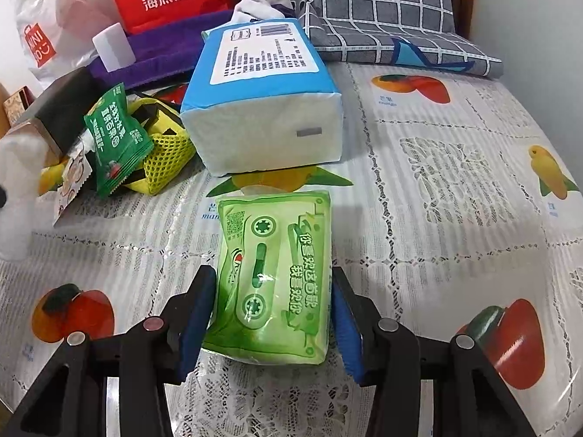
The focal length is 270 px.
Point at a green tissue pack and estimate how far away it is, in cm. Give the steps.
Position in the image: (278, 274)
Edge pixels: (217, 273), (331, 279)
Size in the image = √((331 − 217)² + (279 − 273)²) = 114 px
True size ≈ 4.5 cm
Depth = focal length × true size ÷ size in the image = 270 × 4.5 ÷ 114 = 10.7 cm
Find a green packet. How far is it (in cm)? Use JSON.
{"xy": [116, 139], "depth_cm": 17.7}
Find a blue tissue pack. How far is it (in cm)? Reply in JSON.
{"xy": [265, 104], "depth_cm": 13.3}
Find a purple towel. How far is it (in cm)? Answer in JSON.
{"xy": [165, 43], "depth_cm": 38.8}
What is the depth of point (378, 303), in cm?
11.3
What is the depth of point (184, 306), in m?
0.083
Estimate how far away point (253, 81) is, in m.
0.138
